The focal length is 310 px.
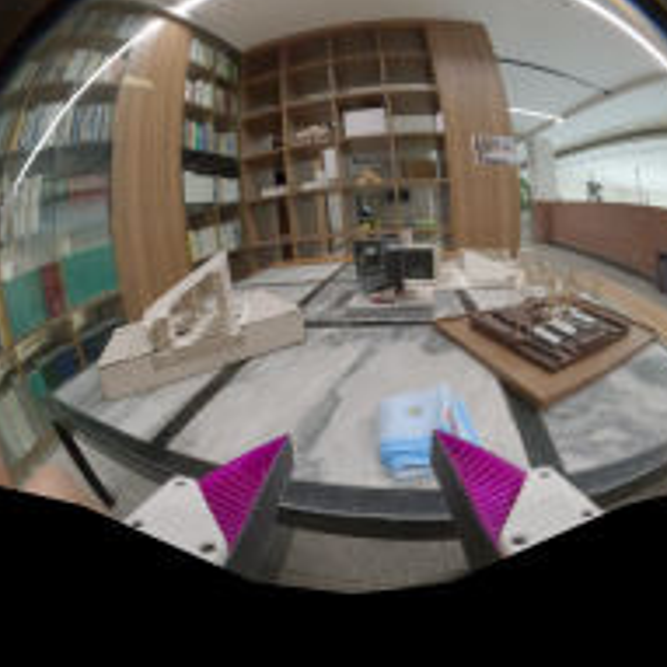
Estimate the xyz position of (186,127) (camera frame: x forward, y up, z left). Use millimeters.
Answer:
(1956, 1750, 1319)

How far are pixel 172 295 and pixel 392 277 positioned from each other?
0.653 meters

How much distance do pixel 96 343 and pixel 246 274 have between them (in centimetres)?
217.8

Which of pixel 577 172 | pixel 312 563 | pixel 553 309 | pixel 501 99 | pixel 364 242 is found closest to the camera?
pixel 312 563

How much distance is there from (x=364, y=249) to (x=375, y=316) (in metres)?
0.306

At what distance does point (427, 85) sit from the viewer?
8.576 ft

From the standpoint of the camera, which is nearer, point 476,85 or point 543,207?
point 476,85

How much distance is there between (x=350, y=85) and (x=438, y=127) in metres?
1.310

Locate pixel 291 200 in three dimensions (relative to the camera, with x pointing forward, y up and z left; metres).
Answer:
(3.054, 1.419, 0.468)

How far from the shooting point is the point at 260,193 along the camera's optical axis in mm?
3379

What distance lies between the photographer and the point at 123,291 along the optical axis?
62.99 inches

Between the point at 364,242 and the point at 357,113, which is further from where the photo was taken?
the point at 357,113

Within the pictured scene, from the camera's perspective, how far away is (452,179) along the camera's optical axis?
8.167 feet

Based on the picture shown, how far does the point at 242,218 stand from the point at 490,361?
320.9 cm

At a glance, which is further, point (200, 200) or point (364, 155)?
point (364, 155)

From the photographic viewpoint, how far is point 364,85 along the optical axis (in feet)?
9.216

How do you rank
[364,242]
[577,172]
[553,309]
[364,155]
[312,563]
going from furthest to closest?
[577,172] → [364,155] → [364,242] → [553,309] → [312,563]

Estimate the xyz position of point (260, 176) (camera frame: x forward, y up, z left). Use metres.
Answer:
(3.334, 1.914, 0.933)

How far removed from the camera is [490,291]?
3.457 ft

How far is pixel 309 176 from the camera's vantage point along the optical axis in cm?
343.8

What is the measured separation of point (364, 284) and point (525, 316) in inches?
24.08

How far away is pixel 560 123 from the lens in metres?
4.170

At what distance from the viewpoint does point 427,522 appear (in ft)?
0.921
